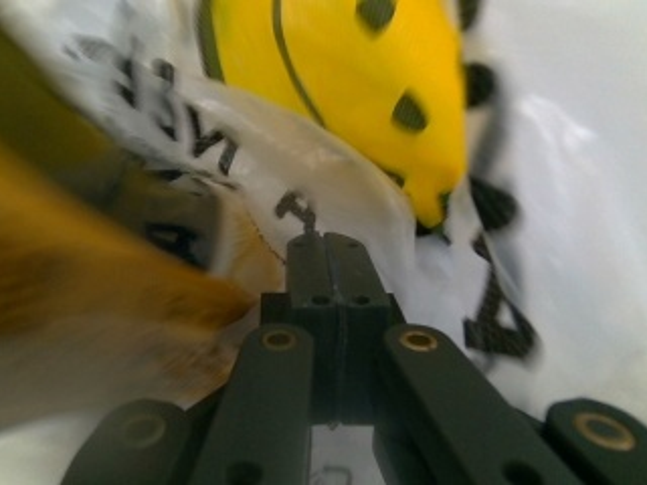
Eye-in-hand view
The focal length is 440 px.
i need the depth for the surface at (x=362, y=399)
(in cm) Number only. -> 8.1
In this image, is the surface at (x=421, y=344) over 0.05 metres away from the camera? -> Yes.
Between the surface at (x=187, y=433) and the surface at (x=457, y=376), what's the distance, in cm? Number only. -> 3.7
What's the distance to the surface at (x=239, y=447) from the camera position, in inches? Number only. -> 1.9
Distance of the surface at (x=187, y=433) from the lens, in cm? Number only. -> 5.3
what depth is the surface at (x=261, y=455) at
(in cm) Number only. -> 4.9
